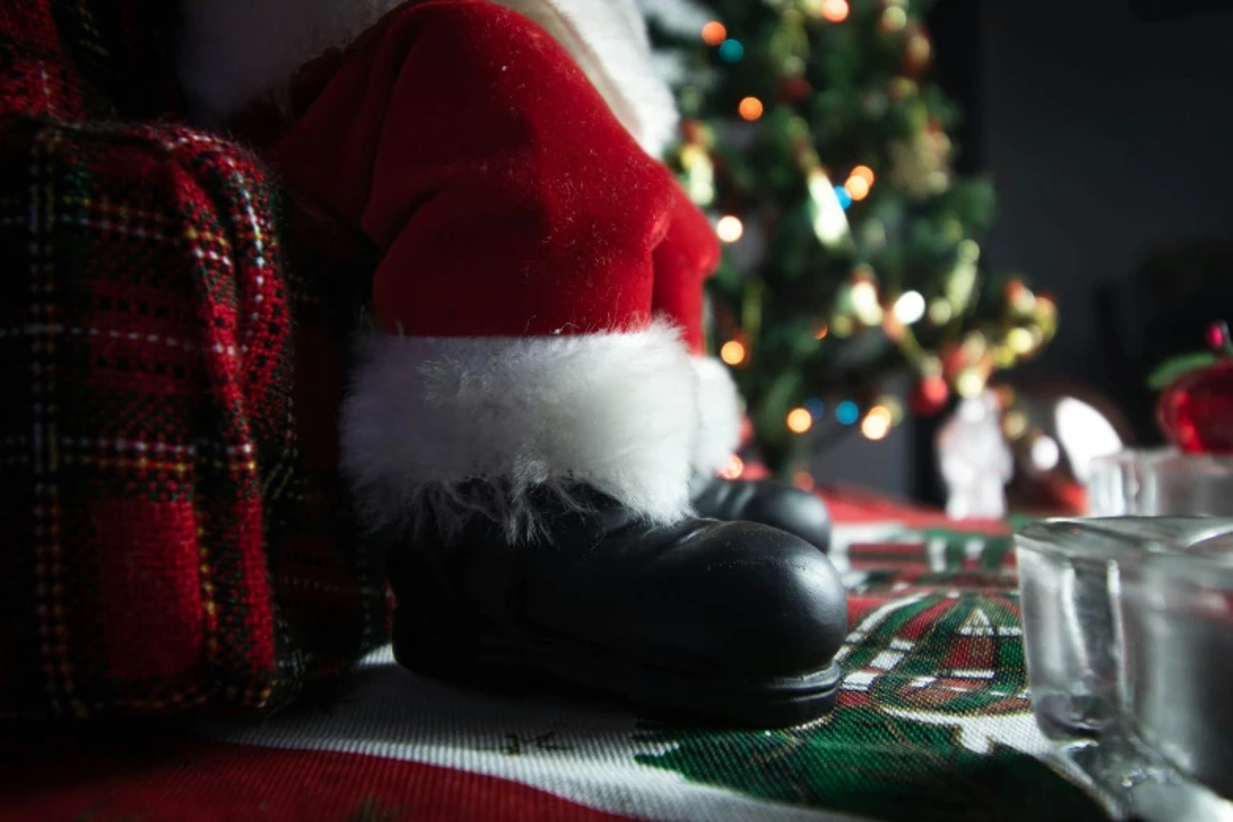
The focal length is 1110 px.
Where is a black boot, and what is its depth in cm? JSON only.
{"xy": [630, 614], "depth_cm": 19.0}
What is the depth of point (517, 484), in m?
0.20
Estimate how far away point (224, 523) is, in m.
0.18
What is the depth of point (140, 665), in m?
0.17
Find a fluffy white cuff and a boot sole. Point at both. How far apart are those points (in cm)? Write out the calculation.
Fluffy white cuff: pixel (518, 427), depth ≈ 19.9 cm
Boot sole: pixel (608, 676), depth ≈ 19.4 cm
Offset in the image plane ≈ 4.6 cm
Depth offset = 19.9 - 19.4 = 0.5 cm
Distance = √(offset in the image plane² + depth offset²) = √(4.6² + 0.5²) = 4.6 cm
